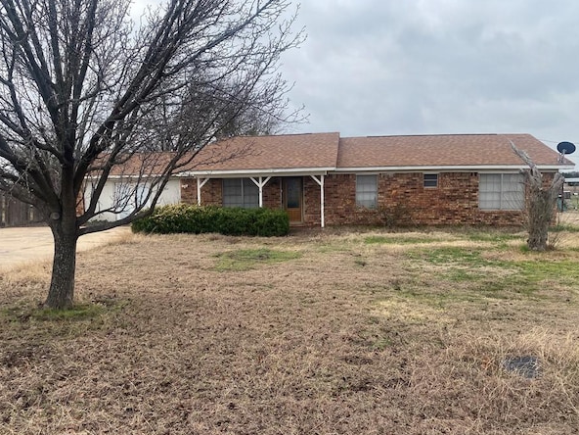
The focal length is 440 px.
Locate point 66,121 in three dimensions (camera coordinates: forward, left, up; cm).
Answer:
(451, 226, 97)

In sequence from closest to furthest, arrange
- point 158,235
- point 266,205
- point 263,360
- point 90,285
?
point 263,360
point 90,285
point 158,235
point 266,205

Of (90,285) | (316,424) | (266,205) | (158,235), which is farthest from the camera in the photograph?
(266,205)

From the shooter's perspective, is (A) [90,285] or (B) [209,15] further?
(A) [90,285]

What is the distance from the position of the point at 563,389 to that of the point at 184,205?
46.5ft

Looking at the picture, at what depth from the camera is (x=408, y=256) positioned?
10.6 meters

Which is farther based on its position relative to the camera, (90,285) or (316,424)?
(90,285)

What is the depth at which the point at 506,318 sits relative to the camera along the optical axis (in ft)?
17.3

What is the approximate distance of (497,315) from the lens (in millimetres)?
5409

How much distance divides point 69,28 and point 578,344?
569cm

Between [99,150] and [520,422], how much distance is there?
469 centimetres

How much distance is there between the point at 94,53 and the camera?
4.29m

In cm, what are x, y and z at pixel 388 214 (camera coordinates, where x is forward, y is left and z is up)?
(1723, -389, 13)

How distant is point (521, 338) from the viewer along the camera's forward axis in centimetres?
435

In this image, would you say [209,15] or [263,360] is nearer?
[263,360]

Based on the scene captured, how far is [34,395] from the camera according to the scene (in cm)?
337

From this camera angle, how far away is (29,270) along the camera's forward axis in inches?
325

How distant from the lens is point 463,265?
9.36 m

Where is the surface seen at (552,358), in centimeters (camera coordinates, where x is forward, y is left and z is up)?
(387, -232, -124)

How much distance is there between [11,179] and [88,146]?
2.78 feet

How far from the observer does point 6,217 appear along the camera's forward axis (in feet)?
68.2

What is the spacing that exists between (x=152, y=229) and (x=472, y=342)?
42.8ft

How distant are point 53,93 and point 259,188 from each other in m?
12.8
